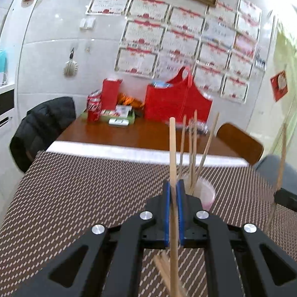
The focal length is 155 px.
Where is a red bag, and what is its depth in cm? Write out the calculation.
Location: (175, 101)
Edges: (177, 81), (178, 123)
Size in the image = sqrt((178 - 177)**2 + (123 - 81)**2) = 42 px
Actual size ~ 25.4 cm
Depth = focal length * actual size / size in the image = 155 * 25.4 / 42 = 93.7 cm
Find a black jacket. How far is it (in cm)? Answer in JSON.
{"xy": [42, 126], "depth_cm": 45.8}
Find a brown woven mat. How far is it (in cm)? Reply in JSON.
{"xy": [82, 191], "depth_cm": 30.3}
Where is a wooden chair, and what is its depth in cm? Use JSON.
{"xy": [240, 142], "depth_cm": 95.0}
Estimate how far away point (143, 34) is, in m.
0.800
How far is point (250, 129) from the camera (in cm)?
142.1
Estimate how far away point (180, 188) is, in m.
0.107
